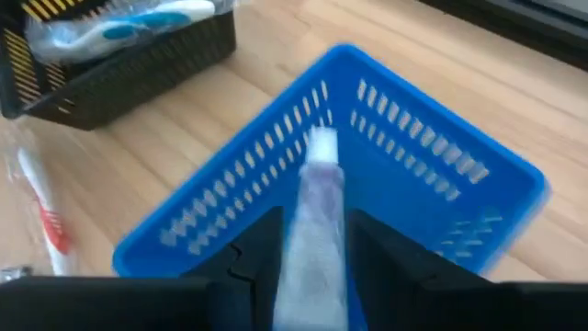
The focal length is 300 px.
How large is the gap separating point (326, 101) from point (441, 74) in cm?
9.4

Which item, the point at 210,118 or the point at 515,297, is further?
the point at 210,118

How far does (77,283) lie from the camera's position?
3.4cm

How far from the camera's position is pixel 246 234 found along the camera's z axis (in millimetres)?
80

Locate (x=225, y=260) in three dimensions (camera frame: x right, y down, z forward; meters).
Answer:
(-0.014, 0.020, 0.066)

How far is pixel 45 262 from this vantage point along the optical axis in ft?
0.635

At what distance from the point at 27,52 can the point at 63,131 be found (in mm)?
58

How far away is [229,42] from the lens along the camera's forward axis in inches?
8.46

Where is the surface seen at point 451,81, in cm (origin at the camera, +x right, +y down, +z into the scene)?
(10.8, -5.8, 20.0)

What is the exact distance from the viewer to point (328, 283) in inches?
3.92

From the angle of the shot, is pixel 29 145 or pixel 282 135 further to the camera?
pixel 29 145

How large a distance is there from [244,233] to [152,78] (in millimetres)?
168

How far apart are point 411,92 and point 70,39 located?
22.6 cm

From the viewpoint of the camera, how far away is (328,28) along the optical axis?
8.94 inches

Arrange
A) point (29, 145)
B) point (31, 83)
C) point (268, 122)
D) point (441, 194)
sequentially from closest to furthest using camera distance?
point (268, 122) → point (441, 194) → point (31, 83) → point (29, 145)

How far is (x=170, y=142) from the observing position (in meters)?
0.212

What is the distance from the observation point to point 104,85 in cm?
18.7
